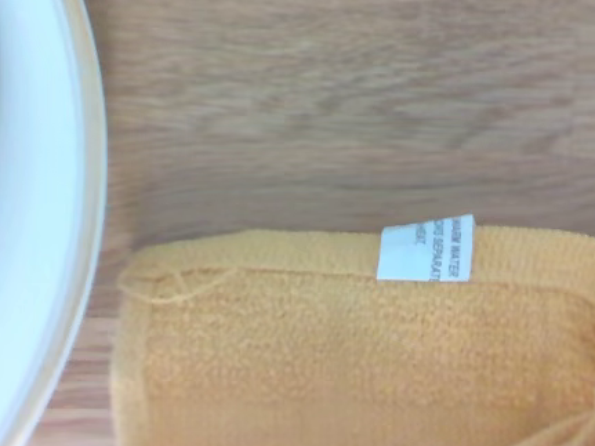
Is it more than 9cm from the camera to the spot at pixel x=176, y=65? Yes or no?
Yes

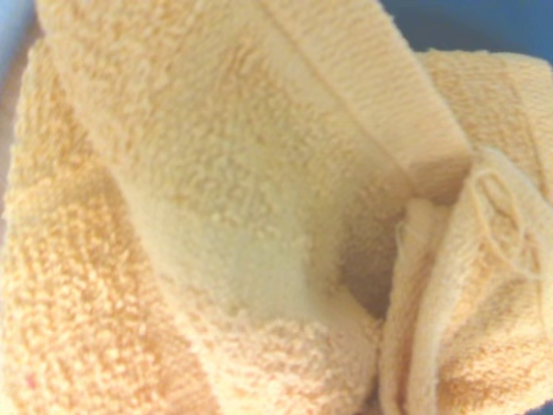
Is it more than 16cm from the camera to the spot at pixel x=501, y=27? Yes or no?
Yes

